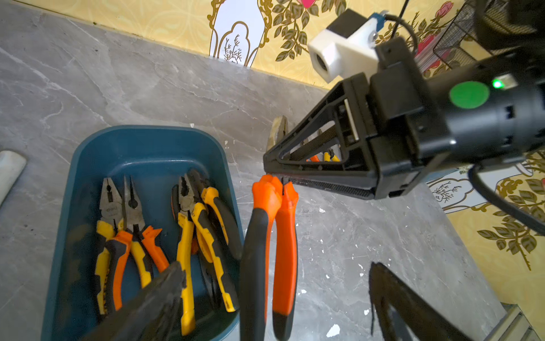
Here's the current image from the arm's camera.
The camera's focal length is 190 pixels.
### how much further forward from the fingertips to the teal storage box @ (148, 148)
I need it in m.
Something like 0.193 m.

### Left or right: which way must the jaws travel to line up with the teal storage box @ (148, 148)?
The answer is left.

